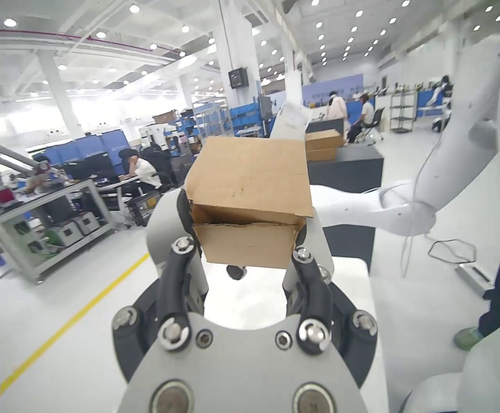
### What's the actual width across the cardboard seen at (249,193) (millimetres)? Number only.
74

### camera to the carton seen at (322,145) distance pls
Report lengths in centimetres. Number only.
113.5

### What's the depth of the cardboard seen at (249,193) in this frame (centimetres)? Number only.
11.6

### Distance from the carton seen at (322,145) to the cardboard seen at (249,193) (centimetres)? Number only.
118.7

